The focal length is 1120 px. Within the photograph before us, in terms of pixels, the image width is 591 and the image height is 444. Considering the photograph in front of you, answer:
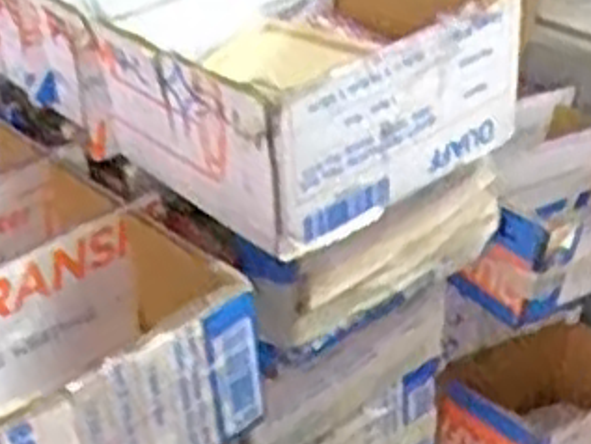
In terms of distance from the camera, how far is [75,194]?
0.583 meters

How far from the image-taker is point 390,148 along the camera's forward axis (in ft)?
1.612

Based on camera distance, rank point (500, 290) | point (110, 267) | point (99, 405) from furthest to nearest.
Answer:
point (500, 290) → point (110, 267) → point (99, 405)

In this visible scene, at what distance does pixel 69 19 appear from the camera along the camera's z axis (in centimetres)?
50.7

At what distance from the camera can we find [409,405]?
67.7 cm

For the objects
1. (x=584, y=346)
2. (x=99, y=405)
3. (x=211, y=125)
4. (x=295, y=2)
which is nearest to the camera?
(x=99, y=405)

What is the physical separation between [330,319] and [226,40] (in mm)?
152

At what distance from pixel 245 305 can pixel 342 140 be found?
0.079m

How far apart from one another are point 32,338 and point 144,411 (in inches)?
3.64

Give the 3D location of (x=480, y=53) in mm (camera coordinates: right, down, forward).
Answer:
(83, -76, 507)

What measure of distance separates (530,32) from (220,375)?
444mm

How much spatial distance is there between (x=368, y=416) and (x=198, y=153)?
22.6cm

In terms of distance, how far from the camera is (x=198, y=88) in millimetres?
463

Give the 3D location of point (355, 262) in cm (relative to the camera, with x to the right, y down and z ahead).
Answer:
(2.8, 1.9, 52.4)

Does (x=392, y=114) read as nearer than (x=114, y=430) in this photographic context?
No

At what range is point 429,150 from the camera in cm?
51.2

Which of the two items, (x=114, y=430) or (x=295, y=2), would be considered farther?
(x=295, y=2)

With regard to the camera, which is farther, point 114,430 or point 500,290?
point 500,290

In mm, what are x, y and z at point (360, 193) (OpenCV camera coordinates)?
(28, -13, 491)

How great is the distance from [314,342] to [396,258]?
0.189 ft

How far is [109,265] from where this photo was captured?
0.518m

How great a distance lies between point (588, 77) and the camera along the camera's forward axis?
826 millimetres

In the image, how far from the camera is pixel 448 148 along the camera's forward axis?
52.1 cm
